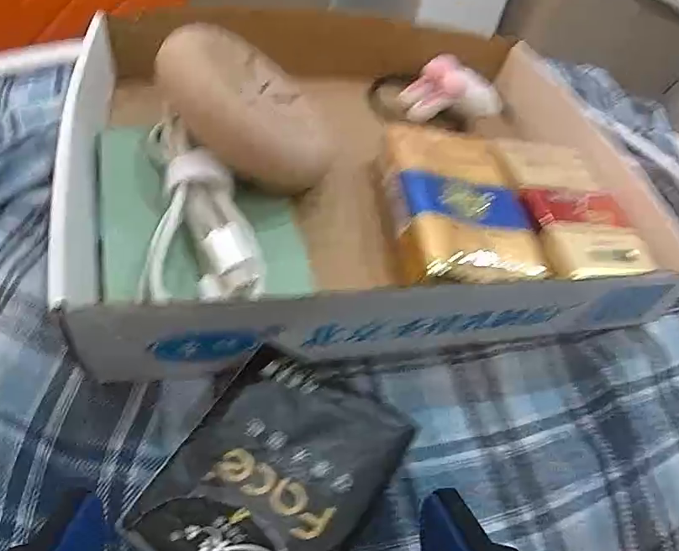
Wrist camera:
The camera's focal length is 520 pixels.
Operator: camera to the spot at pixel 78,183 distance pls
Report lengths in metres. Just the number.
Robot: 0.149
Operator: From where this photo was taken, how far away is the spot at pixel 367,361, in metres? Just the number.
Robot: 0.165
Operator: From this vantage point, how far off is the spot at pixel 207,544, in metres? Just the number.
Robot: 0.096
Operator: How much extra distance from the camera does the spot at pixel 228,159 have compared with the spot at pixel 38,489, in metres? Just the number.
Robot: 0.062
Operator: Depth check: is the spot at pixel 118,291 in front of the spot at pixel 442,2 from the camera's point of view? Write 1 for yes and 0 for no.
Robot: 1
Operator: How much is the distance from the spot at pixel 118,291 to the spot at pixel 207,544, in metres? Just the number.
Robot: 0.087
Operator: How far apart, point to point, are the spot at pixel 228,159 and the spot at pixel 367,361, in metres? Just the number.
Robot: 0.082
